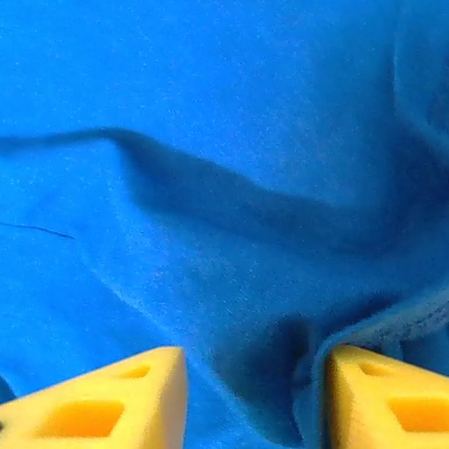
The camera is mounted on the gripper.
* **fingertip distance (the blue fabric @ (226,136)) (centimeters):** 6.7
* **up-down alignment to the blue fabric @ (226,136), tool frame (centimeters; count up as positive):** 2.9
